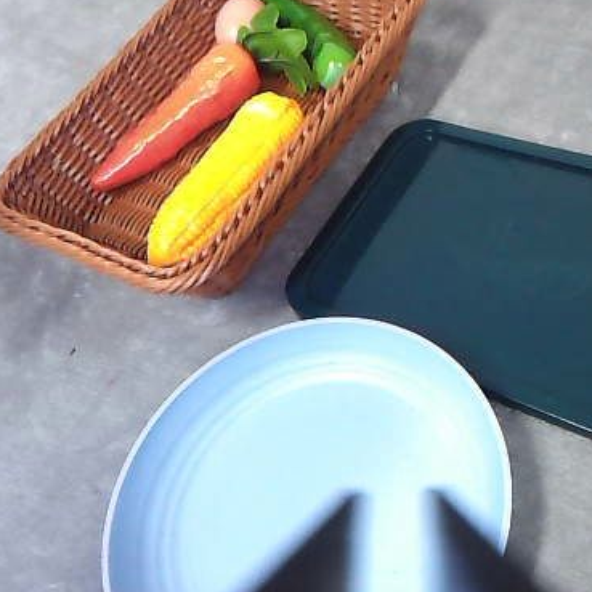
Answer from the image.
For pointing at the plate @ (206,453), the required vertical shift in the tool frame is down.
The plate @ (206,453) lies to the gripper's left.
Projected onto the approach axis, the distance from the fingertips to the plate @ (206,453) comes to 0.237 meters.
